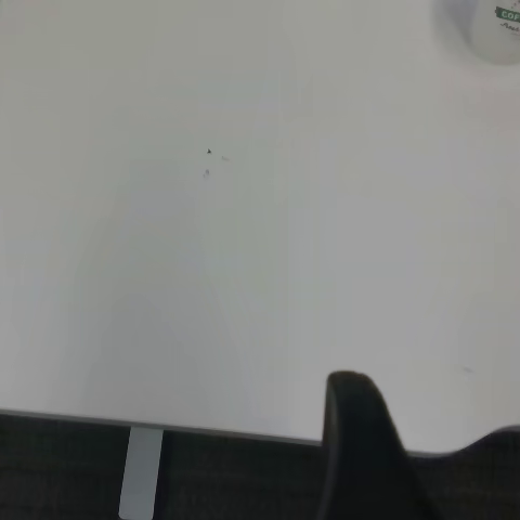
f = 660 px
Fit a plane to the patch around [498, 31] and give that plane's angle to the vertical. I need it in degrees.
4
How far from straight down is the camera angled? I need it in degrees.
26
